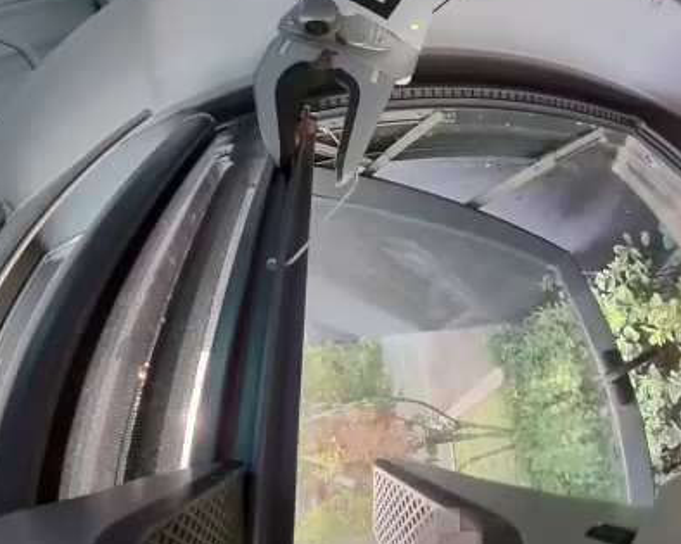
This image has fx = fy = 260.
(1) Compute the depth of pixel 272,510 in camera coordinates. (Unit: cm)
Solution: 6.7
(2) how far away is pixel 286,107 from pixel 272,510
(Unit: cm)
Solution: 26.8
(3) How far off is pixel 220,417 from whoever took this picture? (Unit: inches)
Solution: 3.5
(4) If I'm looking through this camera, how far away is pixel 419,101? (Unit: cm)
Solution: 35.8
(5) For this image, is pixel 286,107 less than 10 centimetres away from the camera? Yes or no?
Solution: No
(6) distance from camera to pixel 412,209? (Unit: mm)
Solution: 488
